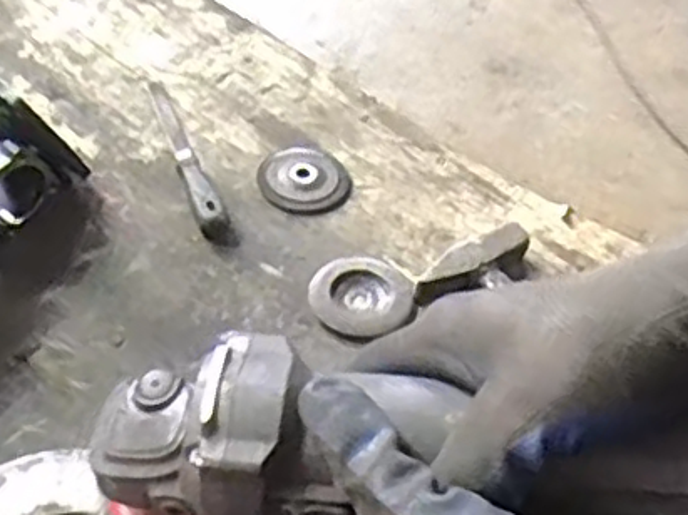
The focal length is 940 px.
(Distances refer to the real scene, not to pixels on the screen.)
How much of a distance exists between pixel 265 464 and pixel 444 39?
1251mm

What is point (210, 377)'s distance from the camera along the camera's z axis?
351 mm

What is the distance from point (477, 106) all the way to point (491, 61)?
119mm

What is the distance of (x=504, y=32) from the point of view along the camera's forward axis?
1.533 meters

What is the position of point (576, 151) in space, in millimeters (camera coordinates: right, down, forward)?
(321, -147, 1315)

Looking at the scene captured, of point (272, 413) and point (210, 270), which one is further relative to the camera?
point (210, 270)

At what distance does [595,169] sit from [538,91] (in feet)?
0.642

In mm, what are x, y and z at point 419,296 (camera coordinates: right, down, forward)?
(71, 37, 897)

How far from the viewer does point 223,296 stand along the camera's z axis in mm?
888

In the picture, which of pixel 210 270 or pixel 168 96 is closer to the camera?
pixel 210 270

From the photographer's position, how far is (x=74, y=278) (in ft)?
2.901

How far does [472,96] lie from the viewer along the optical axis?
4.615ft

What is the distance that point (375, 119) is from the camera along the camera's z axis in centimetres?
109.6

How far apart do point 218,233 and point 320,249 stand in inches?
4.12

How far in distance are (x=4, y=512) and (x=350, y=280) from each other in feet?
1.420

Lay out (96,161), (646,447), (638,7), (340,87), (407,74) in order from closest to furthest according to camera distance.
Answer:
(646,447) → (96,161) → (340,87) → (407,74) → (638,7)

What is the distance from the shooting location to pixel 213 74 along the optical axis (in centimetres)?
113.4

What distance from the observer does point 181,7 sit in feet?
4.044

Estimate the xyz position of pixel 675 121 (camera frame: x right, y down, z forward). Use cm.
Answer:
(48.5, -20.0, 140.0)

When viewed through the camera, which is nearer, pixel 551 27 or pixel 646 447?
pixel 646 447

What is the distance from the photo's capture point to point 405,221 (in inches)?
38.93

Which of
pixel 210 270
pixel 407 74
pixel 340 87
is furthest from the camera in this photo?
pixel 407 74

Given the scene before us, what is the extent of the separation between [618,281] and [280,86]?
85.1 centimetres
